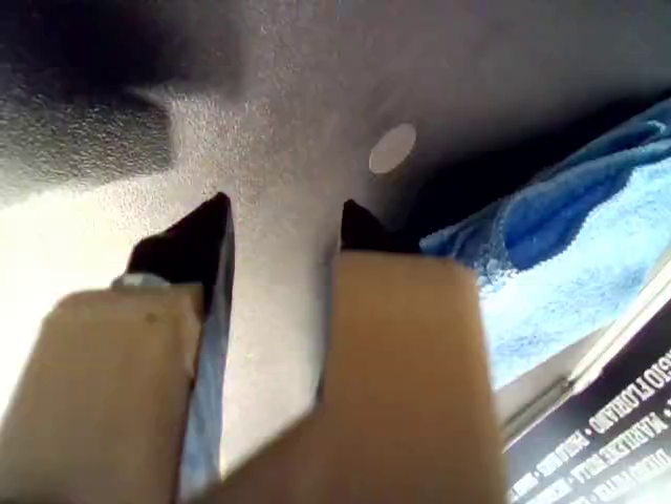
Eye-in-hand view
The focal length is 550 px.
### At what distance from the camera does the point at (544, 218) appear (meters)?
Approx. 0.15m.

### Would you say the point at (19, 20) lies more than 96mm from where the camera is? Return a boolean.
False

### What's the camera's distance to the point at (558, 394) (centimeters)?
Approx. 76cm.

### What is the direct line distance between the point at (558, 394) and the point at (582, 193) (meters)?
Approx. 0.69m.

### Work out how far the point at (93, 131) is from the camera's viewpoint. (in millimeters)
Approx. 74mm.

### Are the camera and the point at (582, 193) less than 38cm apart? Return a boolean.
True

